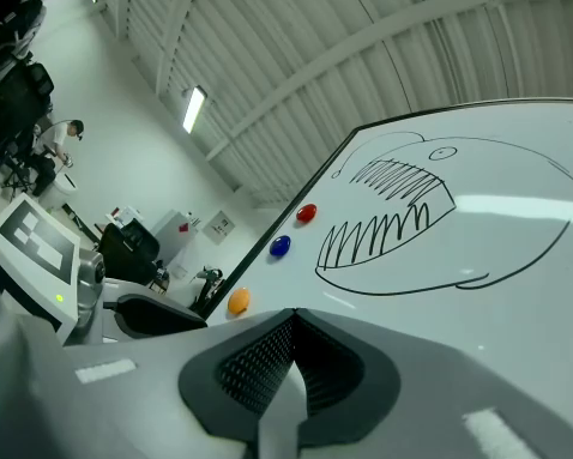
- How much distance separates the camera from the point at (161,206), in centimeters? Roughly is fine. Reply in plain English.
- The range from the camera to the point at (161,206) is 283 cm.
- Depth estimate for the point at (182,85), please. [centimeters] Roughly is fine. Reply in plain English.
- From where the picture was taken, the point at (182,85) is about 231 cm away.
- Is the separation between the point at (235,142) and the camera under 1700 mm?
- no
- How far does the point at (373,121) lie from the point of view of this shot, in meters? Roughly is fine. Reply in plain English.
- The estimated depth of the point at (373,121) from the camera is 1.30 m.
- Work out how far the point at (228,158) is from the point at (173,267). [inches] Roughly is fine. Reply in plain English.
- The distance of the point at (228,158) from the point at (173,267) is about 88 in.
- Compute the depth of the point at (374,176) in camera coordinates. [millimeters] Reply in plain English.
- From the lens, the point at (374,176) is about 210 mm away.
